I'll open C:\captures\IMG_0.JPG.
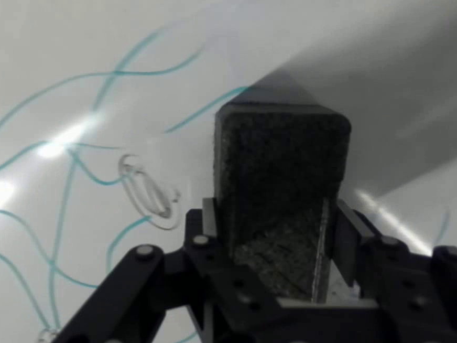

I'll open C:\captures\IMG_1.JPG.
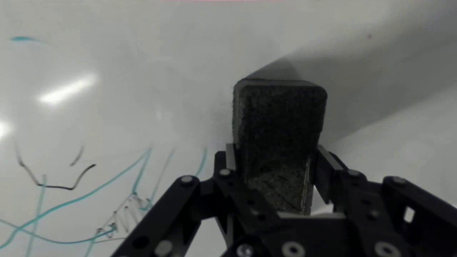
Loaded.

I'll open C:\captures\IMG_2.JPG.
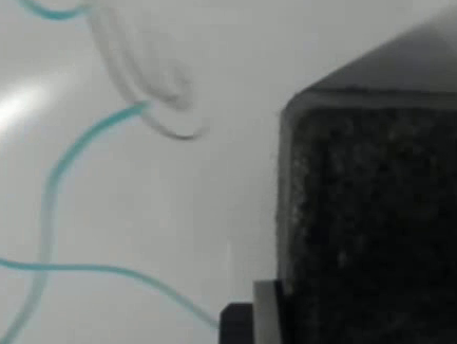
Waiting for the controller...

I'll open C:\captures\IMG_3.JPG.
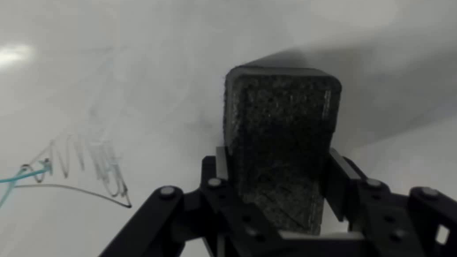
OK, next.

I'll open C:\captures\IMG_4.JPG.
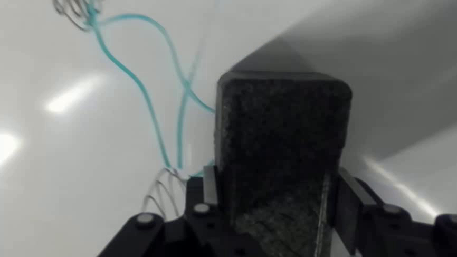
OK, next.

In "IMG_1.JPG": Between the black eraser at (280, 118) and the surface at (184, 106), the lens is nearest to the black eraser at (280, 118).
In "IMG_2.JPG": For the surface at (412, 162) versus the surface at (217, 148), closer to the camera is the surface at (412, 162).
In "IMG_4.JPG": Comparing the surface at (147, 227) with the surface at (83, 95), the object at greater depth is the surface at (83, 95).
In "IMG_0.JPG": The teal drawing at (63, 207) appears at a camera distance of 17 cm.
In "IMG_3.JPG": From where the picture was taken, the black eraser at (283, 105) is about 14 cm away.
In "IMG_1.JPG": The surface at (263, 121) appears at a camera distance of 14 cm.
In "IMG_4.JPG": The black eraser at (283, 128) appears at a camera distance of 14 cm.
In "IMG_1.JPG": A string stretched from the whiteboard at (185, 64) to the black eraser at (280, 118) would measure 7 cm.
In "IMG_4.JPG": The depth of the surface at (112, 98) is 17 cm.
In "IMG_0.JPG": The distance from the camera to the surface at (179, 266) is 12 cm.
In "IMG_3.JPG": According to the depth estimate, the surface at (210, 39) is 15 cm from the camera.
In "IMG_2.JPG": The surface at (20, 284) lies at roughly 18 cm from the camera.
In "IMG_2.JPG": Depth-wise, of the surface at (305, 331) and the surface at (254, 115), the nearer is the surface at (305, 331).
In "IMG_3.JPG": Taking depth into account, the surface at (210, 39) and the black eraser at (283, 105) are 5 cm apart.
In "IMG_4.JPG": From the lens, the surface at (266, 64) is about 17 cm away.
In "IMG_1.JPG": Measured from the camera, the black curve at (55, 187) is 16 cm away.
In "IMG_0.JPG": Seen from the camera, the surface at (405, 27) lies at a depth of 16 cm.
